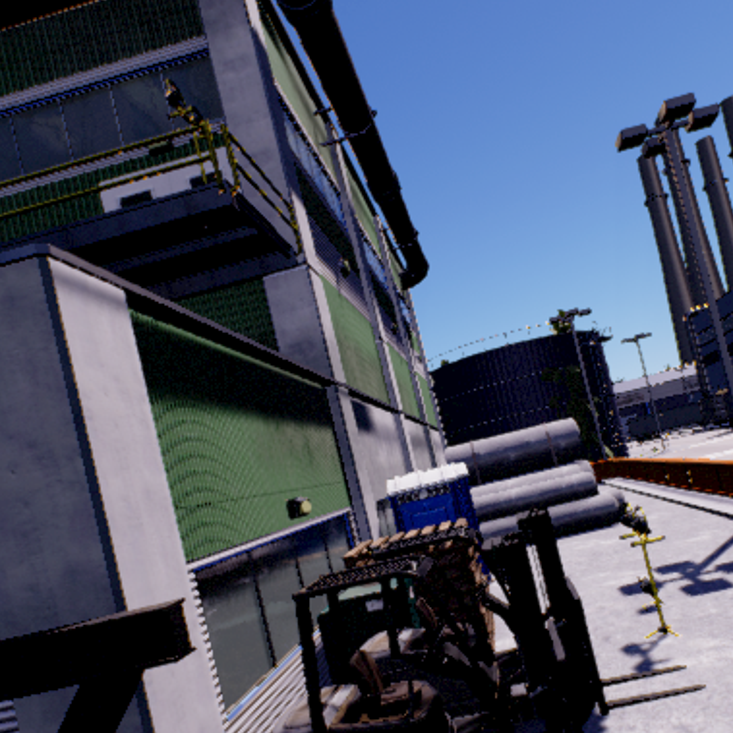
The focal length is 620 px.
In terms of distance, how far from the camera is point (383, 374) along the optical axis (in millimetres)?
20658

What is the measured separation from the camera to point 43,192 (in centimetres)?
1481

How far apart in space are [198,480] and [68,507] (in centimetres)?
195

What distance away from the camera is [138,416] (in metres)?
5.39

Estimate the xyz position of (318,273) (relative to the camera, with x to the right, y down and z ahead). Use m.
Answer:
(-0.94, -1.89, 13.90)

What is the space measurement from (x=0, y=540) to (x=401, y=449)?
52.2ft

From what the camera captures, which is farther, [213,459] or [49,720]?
[213,459]

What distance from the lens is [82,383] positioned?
483 cm

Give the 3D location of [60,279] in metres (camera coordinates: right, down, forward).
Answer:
(-2.19, -0.59, 5.01)

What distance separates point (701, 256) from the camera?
1492cm

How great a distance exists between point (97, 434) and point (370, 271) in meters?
19.8

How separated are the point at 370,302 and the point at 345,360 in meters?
6.24

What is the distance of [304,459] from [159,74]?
373 inches

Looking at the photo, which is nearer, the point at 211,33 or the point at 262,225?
the point at 262,225

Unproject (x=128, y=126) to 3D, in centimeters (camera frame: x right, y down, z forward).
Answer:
(-488, -492, 1475)

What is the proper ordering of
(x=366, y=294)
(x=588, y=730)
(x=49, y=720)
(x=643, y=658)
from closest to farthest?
(x=49, y=720) → (x=588, y=730) → (x=643, y=658) → (x=366, y=294)

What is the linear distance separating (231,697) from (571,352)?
52586mm

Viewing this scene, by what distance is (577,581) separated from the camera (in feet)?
39.0

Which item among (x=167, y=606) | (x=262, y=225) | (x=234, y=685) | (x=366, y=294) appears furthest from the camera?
(x=366, y=294)

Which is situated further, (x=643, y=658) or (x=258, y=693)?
(x=643, y=658)

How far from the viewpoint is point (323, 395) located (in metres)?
12.4

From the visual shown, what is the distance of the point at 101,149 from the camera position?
14809mm

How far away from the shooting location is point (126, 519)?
4792 mm
